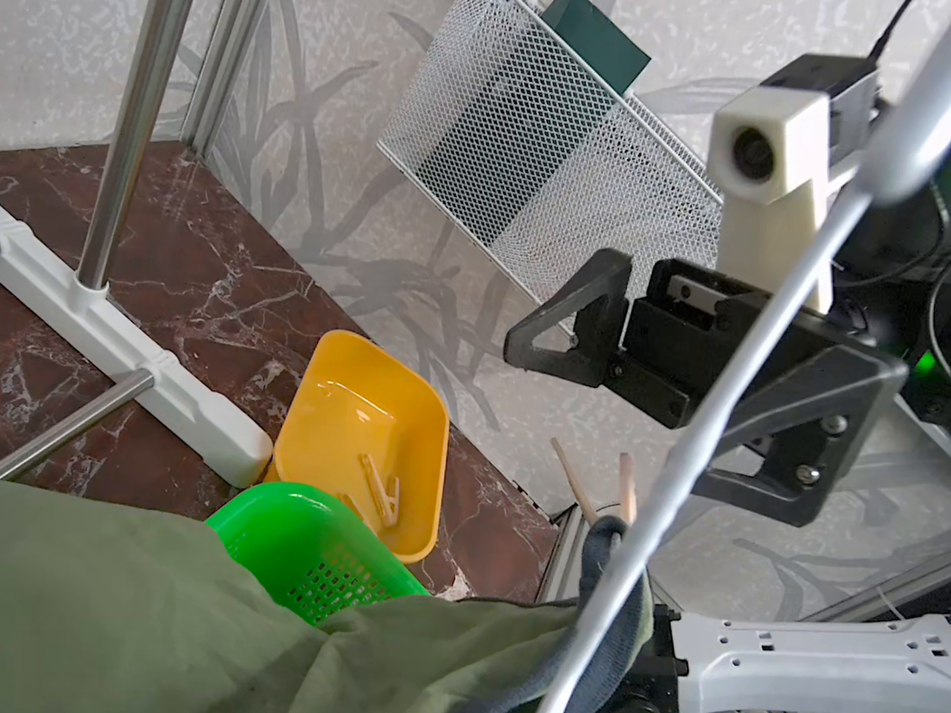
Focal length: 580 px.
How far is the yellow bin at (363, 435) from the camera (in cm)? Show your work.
Actual size ≈ 17.9 cm
Opposite edges: (295, 396), (442, 485)
Size in pixels = √((442 − 295)² + (485 − 396)²) = 172 px
Depth = focal length × actual size / size in pixels = 580 × 17.9 / 172 = 60.4 cm
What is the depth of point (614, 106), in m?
0.54
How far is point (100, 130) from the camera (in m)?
0.70
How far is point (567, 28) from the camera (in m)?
0.55
